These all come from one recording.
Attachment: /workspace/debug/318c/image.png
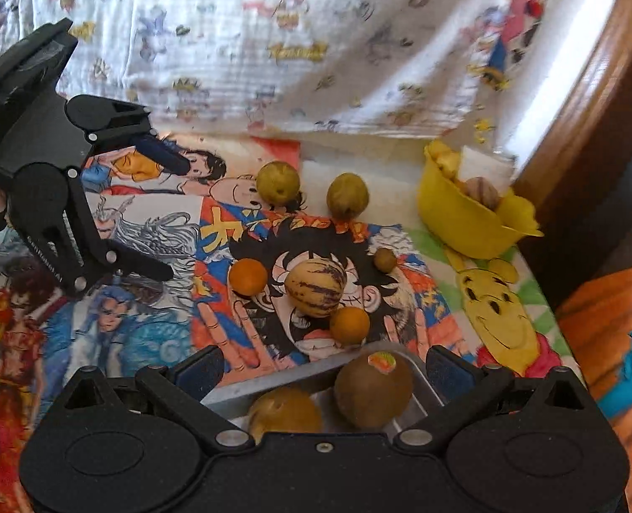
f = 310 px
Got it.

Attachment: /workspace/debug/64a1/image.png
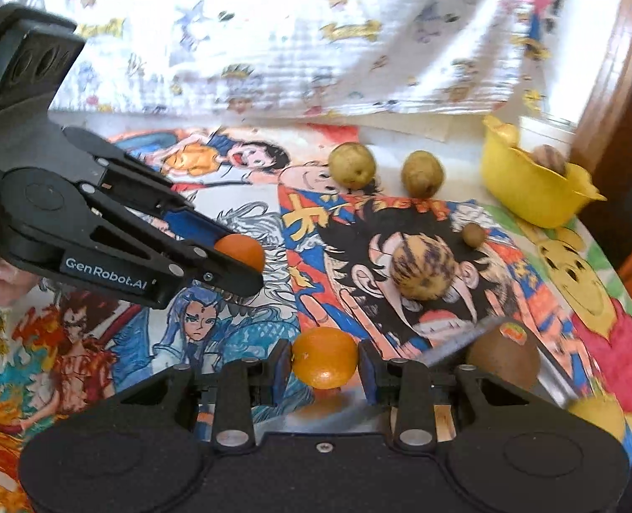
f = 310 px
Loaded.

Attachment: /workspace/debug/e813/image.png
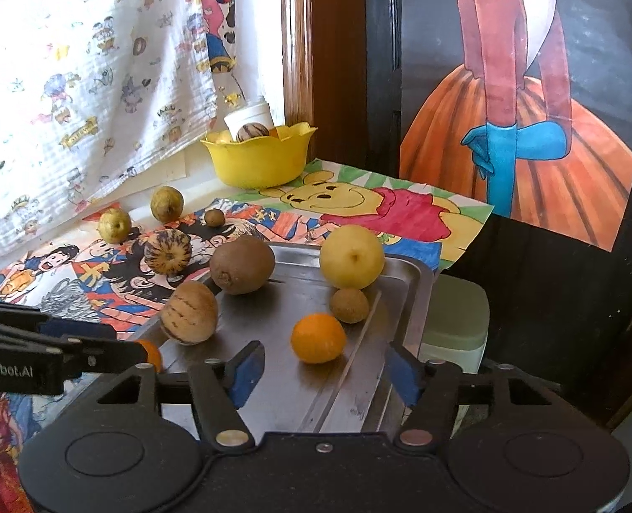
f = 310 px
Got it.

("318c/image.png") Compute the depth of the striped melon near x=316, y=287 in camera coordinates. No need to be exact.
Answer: 0.25 metres from the camera.
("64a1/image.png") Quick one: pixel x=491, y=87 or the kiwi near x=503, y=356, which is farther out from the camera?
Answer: Looks like pixel x=491, y=87.
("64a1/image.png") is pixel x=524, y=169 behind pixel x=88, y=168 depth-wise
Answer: Yes
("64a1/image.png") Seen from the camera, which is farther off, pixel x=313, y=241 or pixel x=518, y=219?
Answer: Pixel x=518, y=219, it's more distant.
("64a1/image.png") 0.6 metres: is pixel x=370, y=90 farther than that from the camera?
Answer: No
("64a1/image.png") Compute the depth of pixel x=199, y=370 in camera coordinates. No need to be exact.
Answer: It's about 0.17 metres away.
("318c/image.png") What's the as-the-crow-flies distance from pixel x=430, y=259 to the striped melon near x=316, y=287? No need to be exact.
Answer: Around 0.20 metres, point to point.
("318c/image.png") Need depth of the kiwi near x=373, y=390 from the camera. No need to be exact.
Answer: Depth: 0.19 metres.
